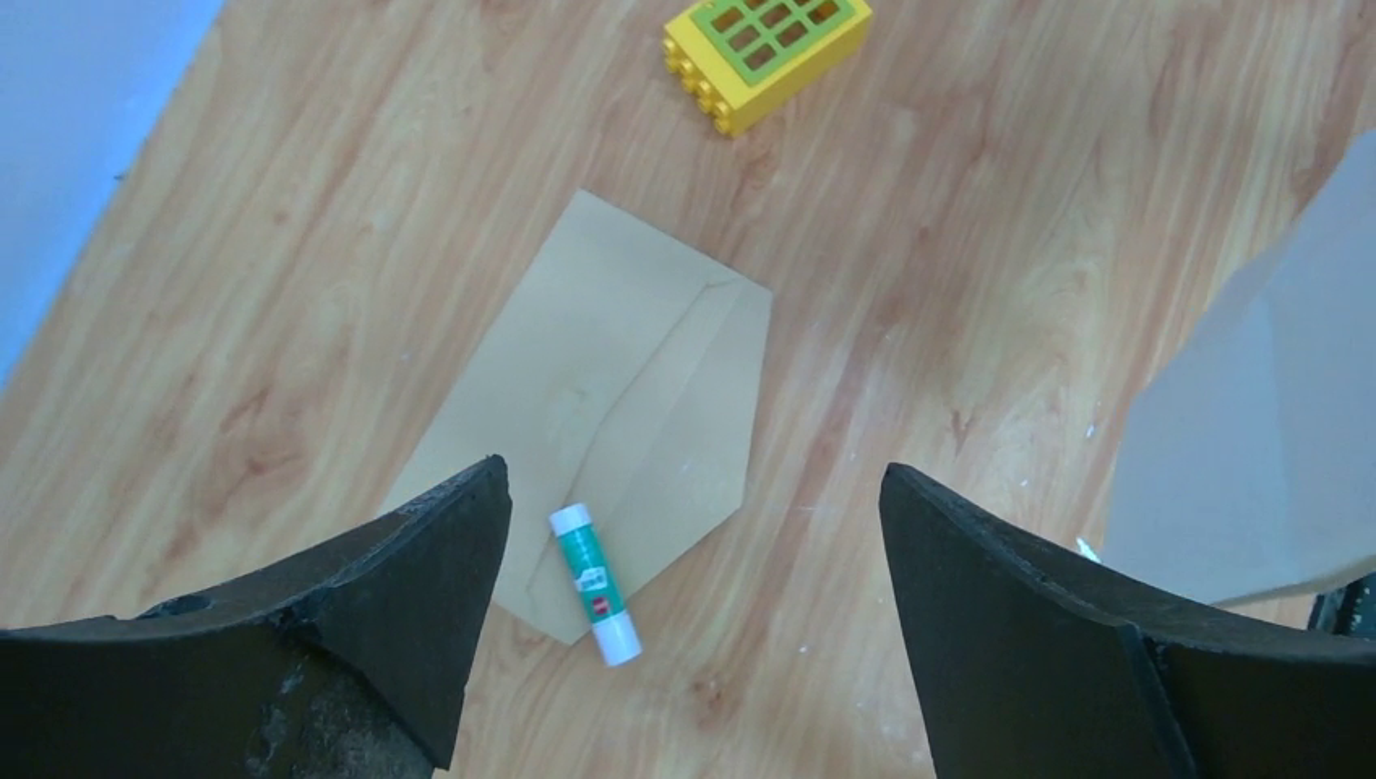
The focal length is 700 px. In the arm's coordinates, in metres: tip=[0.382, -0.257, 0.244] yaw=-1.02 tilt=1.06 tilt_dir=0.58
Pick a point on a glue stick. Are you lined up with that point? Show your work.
Glue stick: pixel (570, 520)
Where the gripper would land if it went straight down: (721, 502)
Error right in the picture ≈ -0.077 m
Error up in the picture ≈ -0.010 m
Picture right, in the arm's axes = (cos(yaw), sin(yaw)) = (cos(-1.02), sin(-1.02)) = (0.523, -0.852)
Picture up, in the arm's axes = (-sin(yaw), cos(yaw)) = (0.852, 0.523)
Move = error right × picture right + error up × picture up = -0.077 × (0.523, -0.852) + (-0.010) × (0.852, 0.523) = (-0.049, 0.060) m
Goal = tip + move = (0.382, -0.257) + (-0.049, 0.060) = (0.333, -0.197) m
Distance to move = √((-0.049)² + 0.060²) = 0.077 m
Lined up (within 0.02 m)? 0.077 ≥ 0.02, so no
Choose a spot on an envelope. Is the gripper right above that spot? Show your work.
Envelope: pixel (604, 393)
Where the gripper would land if it went straight down: (721, 502)
Error right in the picture ≈ -0.064 m
Error up in the picture ≈ 0.058 m
Picture right, in the arm's axes = (cos(yaw), sin(yaw)) = (cos(-1.02), sin(-1.02)) = (0.523, -0.852)
Picture up, in the arm's axes = (-sin(yaw), cos(yaw)) = (0.852, 0.523)
Move = error right × picture right + error up × picture up = -0.064 × (0.523, -0.852) + 0.058 × (0.852, 0.523) = (0.016, 0.085) m
Goal = tip + move = (0.382, -0.257) + (0.016, 0.085) = (0.398, -0.172) m
Distance to move = √(0.016² + 0.085²) = 0.086 m
Lined up (within 0.02 m)? 0.086 ≥ 0.02, so no
